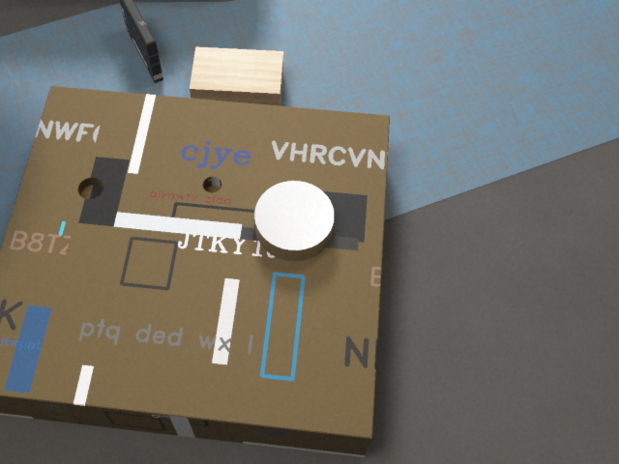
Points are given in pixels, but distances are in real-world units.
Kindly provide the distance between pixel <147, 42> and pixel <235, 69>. 0.057 metres
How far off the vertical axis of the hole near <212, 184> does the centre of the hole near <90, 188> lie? 0.067 metres
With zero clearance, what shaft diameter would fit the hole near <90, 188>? 0.014 metres
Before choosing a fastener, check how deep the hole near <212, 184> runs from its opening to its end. 0.010 metres
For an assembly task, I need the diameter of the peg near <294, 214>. 0.041 metres
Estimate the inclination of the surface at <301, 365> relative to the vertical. 90 degrees
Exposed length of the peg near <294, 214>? 0.013 metres
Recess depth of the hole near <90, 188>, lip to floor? 0.008 metres
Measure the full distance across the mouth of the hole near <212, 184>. 0.010 metres
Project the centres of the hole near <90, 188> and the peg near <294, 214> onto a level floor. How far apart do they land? 0.113 metres
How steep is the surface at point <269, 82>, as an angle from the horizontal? 0 degrees
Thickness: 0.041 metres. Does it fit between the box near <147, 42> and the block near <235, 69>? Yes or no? no
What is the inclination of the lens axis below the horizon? 62 degrees
